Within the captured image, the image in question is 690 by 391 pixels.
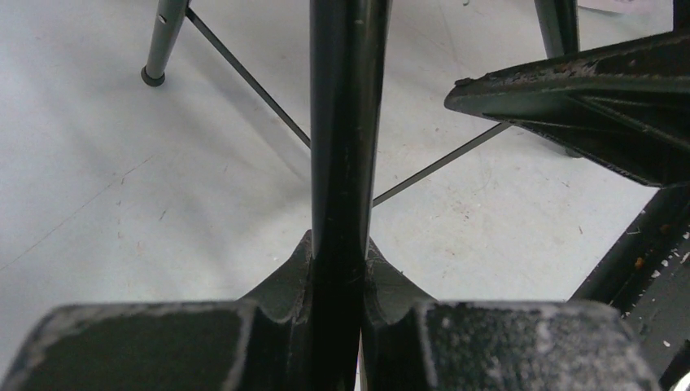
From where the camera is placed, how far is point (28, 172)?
0.284 meters

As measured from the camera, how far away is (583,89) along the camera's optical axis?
0.303 ft

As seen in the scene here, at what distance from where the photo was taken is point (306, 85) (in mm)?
323

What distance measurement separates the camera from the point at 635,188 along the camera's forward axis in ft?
0.974

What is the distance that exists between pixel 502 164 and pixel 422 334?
301 millimetres

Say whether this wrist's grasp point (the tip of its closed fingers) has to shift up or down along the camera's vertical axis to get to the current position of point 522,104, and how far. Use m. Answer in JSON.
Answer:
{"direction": "up", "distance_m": 0.046}

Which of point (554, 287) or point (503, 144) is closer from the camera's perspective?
point (554, 287)

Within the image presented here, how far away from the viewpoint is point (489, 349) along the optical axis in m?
0.030

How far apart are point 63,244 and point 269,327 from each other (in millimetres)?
313

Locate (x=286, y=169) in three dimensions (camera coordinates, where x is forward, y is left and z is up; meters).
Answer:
(0.292, 0.050, 0.024)

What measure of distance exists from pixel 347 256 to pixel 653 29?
0.464 meters

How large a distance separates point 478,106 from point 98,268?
0.930 feet

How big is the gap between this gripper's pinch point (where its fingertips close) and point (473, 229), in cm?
16.6

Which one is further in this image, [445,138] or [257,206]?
[445,138]

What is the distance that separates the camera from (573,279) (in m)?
0.268

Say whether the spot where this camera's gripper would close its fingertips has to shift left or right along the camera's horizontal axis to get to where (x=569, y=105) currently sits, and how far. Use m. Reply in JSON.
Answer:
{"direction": "right", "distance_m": 0.067}

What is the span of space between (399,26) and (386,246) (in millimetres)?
226

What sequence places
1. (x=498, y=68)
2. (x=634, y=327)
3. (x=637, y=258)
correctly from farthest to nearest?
(x=498, y=68) → (x=637, y=258) → (x=634, y=327)

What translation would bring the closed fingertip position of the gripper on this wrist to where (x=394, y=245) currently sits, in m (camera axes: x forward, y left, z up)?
(0.123, -0.038, -0.020)

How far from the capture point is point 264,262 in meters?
0.264

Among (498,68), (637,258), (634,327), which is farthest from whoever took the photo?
(498,68)

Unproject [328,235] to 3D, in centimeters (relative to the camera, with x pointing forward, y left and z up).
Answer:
(7.6, 0.4, -0.8)

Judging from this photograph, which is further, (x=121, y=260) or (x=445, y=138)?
(x=445, y=138)

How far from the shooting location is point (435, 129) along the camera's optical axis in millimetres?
311

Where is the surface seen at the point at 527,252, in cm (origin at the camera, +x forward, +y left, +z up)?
(27.4, -14.2, -4.4)

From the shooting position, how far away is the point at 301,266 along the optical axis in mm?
101
